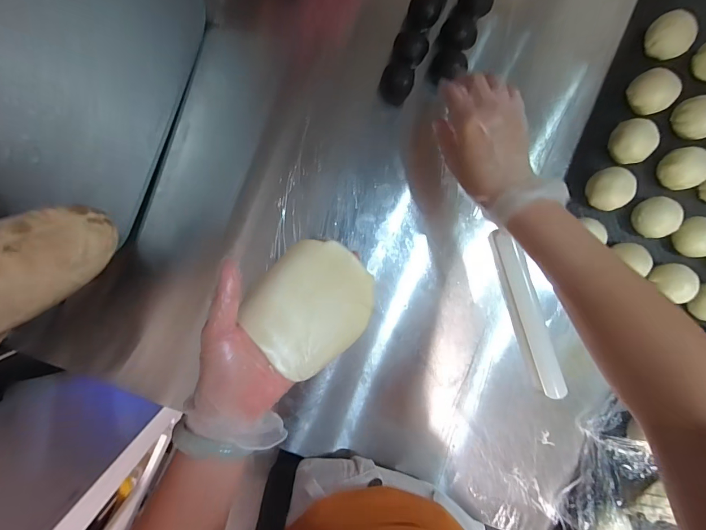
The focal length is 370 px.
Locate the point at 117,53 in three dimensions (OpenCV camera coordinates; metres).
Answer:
(-0.181, -0.163, 0.288)

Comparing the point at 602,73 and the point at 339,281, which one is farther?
the point at 602,73

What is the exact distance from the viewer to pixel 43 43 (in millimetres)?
219

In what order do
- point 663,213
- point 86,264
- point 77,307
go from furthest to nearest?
point 77,307
point 663,213
point 86,264

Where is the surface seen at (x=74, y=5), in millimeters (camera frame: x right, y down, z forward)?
(-172, -160, 230)

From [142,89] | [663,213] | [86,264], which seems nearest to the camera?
[86,264]

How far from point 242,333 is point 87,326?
40.8 cm

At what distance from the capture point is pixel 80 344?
0.546m

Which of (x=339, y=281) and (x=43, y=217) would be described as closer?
(x=43, y=217)

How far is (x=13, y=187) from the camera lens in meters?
0.233

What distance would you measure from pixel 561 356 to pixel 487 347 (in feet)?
0.383

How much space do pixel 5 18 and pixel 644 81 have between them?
0.611 meters

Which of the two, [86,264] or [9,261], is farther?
[86,264]

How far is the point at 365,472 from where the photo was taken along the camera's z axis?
405 millimetres

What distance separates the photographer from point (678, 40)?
0.458 meters

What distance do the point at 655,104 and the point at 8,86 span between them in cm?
62.2

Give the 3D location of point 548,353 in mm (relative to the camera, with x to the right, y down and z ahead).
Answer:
(246, 112, 471)

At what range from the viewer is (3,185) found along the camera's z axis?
0.225m

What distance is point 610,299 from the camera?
10.48 inches

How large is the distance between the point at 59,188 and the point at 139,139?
122 millimetres

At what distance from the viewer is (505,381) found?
486 millimetres

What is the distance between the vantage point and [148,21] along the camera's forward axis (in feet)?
1.031

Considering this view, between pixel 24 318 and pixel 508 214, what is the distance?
14.10 inches
